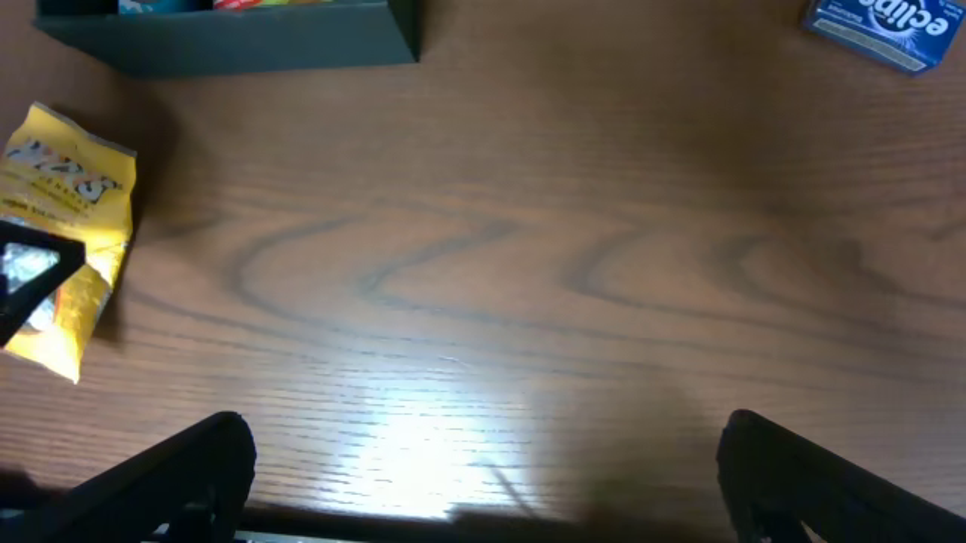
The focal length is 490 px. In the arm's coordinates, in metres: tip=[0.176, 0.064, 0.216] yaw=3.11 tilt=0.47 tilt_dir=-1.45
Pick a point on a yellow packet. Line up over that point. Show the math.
Yellow packet: at (68, 175)
Spot straight below the gripper: (506, 336)
Error right in the picture: about -0.282 m
Error up in the picture: about 0.101 m
Picture right, in the arm's axes = (cos(yaw), sin(yaw)) = (cos(3.11), sin(3.11)) = (-1.000, 0.032)
Picture up, in the arm's axes = (-sin(yaw), cos(yaw)) = (-0.032, -1.000)
Move = error right * picture right + error up * picture up = -0.282 * (-1.000, 0.032) + 0.101 * (-0.032, -1.000) = (0.279, -0.110) m
Goal = tip + move = (0.176, 0.064) + (0.279, -0.110) = (0.455, -0.046) m
Length of the move = sqrt(0.279^2 + (-0.110)^2) = 0.300 m
Lined up already (within 0.02 m)? 0.300 >= 0.02, so no
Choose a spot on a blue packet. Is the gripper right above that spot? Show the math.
Blue packet: at (900, 30)
Spot straight below the gripper: (506, 336)
Error right in the picture: about 0.229 m
Error up in the picture: about 0.184 m
Picture right, in the arm's axes = (cos(yaw), sin(yaw)) = (cos(3.11), sin(3.11)) = (-1.000, 0.032)
Picture up, in the arm's axes = (-sin(yaw), cos(yaw)) = (-0.032, -1.000)
Move = error right * picture right + error up * picture up = 0.229 * (-1.000, 0.032) + 0.184 * (-0.032, -1.000) = (-0.235, -0.177) m
Goal = tip + move = (0.176, 0.064) + (-0.235, -0.177) = (-0.059, -0.113) m
Length of the move = sqrt((-0.235)^2 + (-0.177)^2) = 0.294 m
Lined up (within 0.02 m)? 0.294 >= 0.02, so no
